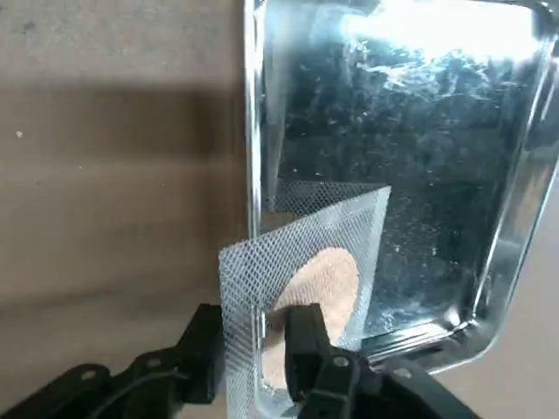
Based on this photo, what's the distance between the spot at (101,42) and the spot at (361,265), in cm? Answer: 15.7 centimeters
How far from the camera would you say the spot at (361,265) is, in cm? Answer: 18.2 centimeters
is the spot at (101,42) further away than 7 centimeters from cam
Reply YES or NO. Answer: YES
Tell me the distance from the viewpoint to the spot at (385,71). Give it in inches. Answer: 7.0 inches
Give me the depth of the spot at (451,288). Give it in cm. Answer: 26.3 centimeters
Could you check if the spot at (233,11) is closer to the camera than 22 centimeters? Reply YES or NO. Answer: YES
